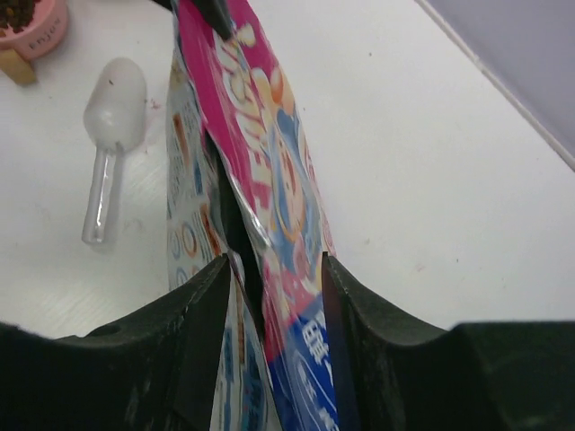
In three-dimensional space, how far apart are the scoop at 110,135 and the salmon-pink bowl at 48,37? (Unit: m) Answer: 0.130 m
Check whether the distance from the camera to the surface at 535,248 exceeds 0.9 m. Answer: no
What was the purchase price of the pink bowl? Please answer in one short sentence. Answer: The price of the bowl cannot be determined from the photo.
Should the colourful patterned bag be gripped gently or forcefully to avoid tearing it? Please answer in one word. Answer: Gently
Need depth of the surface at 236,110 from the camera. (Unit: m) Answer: 0.163 m
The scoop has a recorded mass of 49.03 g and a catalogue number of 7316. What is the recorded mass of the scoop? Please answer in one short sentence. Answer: The recorded mass of the scoop is 49.03 g.
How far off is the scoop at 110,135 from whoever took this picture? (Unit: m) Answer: 0.396 m
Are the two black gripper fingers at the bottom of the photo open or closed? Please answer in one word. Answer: Open
